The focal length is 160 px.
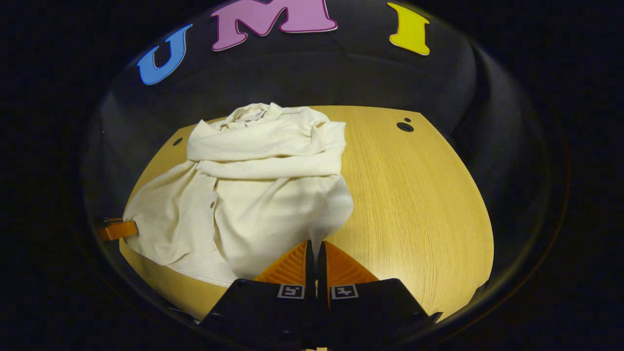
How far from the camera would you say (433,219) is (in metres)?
0.202

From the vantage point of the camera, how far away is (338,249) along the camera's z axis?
128mm

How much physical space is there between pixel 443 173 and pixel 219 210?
460 mm

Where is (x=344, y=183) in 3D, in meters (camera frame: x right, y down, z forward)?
(0.051, 0.007, 0.243)

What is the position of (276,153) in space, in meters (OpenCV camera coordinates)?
(-0.062, -0.051, 0.259)

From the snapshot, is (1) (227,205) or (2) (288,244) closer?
(2) (288,244)

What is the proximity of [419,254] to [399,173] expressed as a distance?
0.175 metres

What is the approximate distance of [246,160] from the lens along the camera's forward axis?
263 mm

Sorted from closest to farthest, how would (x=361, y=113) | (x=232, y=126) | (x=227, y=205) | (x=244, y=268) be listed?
(x=244, y=268) → (x=227, y=205) → (x=232, y=126) → (x=361, y=113)

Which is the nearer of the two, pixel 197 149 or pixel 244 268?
pixel 244 268

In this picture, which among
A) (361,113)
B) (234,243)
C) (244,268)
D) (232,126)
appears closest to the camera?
(244,268)

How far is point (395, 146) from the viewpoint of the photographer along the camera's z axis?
32.4 centimetres

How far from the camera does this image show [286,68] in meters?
0.338

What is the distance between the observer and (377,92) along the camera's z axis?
41.6cm

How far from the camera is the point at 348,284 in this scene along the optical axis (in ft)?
0.240

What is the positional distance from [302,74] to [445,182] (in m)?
0.498

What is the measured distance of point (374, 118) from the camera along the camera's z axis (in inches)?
16.62

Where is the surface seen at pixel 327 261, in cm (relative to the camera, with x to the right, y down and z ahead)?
(1.2, 7.3, 10.6)

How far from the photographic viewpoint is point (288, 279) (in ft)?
0.263

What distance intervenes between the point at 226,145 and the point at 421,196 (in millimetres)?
402

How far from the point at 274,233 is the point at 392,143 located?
336mm

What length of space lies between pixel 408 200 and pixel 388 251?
0.109 metres

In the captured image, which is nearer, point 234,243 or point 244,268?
point 244,268
